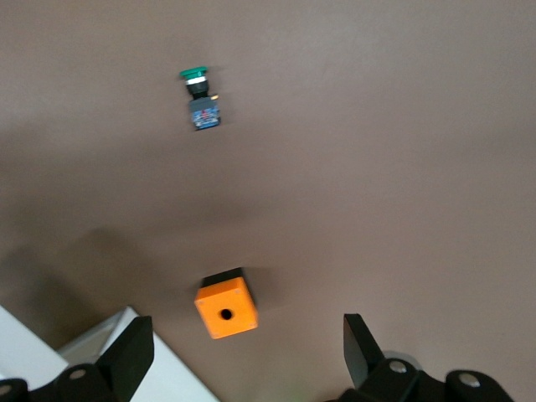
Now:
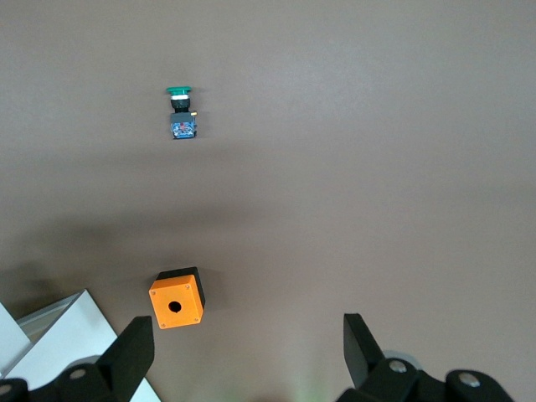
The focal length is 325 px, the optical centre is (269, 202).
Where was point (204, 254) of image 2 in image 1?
[248, 252]
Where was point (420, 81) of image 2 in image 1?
[480, 12]
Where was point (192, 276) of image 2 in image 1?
[239, 279]
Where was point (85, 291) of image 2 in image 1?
[128, 308]
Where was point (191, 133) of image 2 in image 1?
[215, 120]
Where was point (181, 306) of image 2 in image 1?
[233, 312]
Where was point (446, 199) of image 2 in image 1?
[520, 152]
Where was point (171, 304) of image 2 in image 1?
[221, 312]
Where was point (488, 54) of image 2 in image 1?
out of view
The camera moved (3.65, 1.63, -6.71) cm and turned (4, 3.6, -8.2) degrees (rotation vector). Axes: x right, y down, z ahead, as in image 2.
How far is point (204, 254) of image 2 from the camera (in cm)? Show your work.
Match in image 1: (248, 252)
Lens distortion: small
With the camera's turn undone = (248, 252) rotated by (-4, -3.6, 8.2) degrees = (218, 271)
Shift in y = 271 - 254 = 17 px
Pixels from centre = 271 - 202 = 69 px
Depth = (focal length × move down - pixels from centre × move ahead) / shift = (325 × 1.63 - 69 × (-6.71)) / 17 = (529.75 - (-462.99)) / 17 = 992.74 / 17 = 58.4 cm
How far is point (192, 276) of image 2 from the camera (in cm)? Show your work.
Match in image 1: (239, 279)
Lens distortion: small
With the camera's turn undone = (239, 279) rotated by (-4, -3.6, 8.2) degrees = (205, 297)
Shift in y = 297 - 276 = 21 px
Pixels from centre = 297 - 202 = 95 px
Depth = (focal length × move down - pixels from centre × move ahead) / shift = (325 × 1.63 - 95 × (-6.71)) / 21 = (529.75 - (-637.45)) / 21 = 1167.2 / 21 = 55.6 cm
